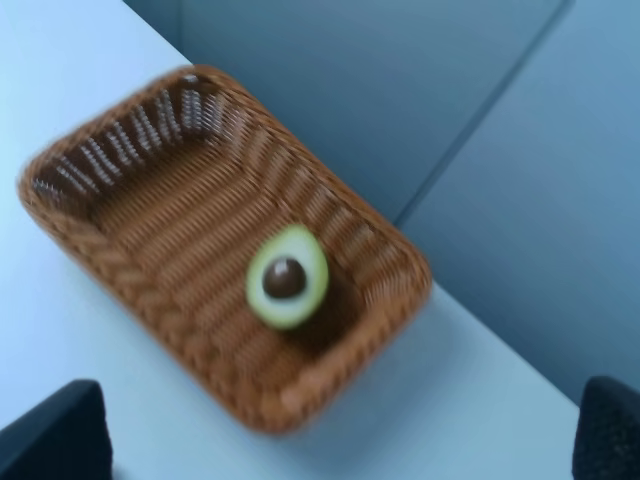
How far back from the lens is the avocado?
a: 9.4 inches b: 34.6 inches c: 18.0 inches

c

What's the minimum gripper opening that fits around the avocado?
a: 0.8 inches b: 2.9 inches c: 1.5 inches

b

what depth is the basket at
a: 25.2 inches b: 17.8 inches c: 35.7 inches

b

